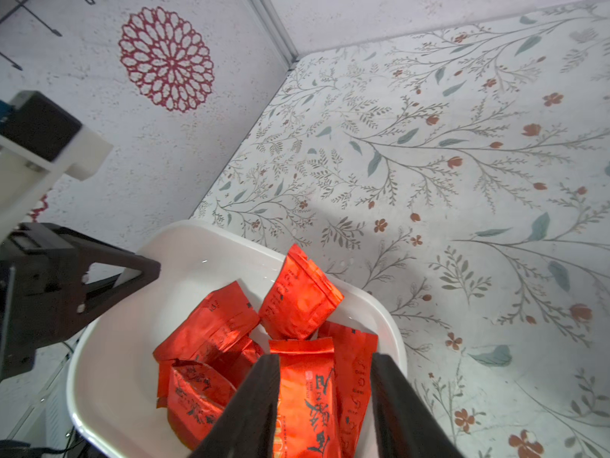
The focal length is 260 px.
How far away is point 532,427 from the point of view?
0.161 metres

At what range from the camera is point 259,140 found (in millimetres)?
538

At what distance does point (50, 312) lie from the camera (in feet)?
0.571

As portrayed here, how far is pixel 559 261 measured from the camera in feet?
0.617

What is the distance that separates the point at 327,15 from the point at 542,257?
0.571 meters

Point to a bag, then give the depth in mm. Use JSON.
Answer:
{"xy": [304, 395], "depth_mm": 187}

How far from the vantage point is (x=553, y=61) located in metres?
0.261

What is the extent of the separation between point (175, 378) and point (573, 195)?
355 millimetres

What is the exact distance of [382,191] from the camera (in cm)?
31.3

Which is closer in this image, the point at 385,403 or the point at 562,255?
the point at 385,403

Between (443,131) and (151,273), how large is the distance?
350mm

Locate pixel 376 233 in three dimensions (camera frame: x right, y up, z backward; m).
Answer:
(0.085, -0.004, -0.292)

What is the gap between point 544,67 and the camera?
0.866 ft

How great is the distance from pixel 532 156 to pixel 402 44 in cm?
30.1

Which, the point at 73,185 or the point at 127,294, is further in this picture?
the point at 73,185

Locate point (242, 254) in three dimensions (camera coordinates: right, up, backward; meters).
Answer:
(-0.057, -0.022, -0.242)

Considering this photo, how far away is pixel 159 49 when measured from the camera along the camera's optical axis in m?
0.520

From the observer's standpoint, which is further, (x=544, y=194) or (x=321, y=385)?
(x=544, y=194)
